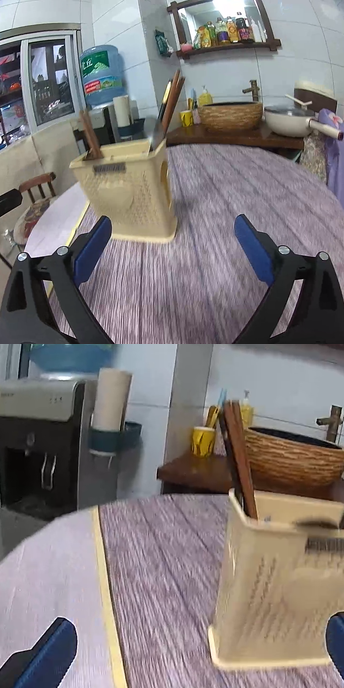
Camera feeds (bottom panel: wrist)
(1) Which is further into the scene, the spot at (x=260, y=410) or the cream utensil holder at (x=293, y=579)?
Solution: the spot at (x=260, y=410)
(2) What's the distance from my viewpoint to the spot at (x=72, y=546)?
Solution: 43.8 cm
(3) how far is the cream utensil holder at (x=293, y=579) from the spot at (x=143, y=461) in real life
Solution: 84.9 cm
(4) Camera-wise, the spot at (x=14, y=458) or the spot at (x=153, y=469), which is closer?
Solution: the spot at (x=14, y=458)
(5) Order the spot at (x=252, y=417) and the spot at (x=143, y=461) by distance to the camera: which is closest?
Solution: the spot at (x=143, y=461)
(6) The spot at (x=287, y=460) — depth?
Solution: 82.5 cm
